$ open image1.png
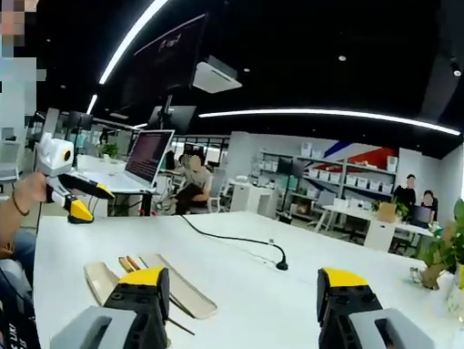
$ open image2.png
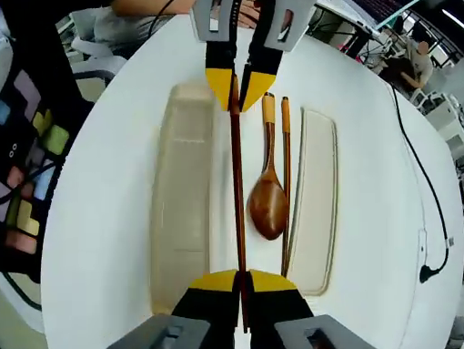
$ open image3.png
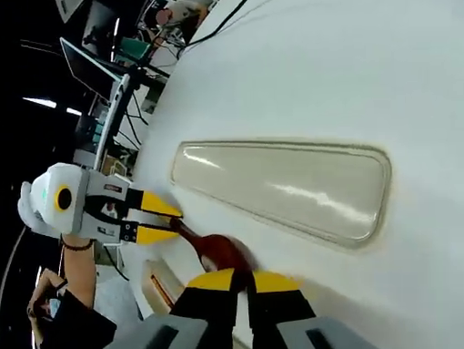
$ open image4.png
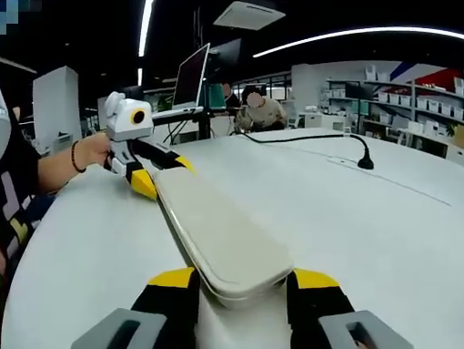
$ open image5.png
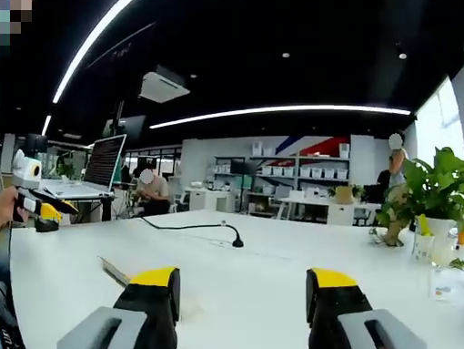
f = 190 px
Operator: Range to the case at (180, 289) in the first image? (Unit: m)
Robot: 0.326 m
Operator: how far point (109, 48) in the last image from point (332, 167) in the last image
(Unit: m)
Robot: 5.109 m
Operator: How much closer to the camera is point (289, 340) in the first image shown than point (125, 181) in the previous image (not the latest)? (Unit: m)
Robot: 0.121 m
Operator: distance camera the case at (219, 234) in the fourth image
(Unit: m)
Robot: 0.130 m
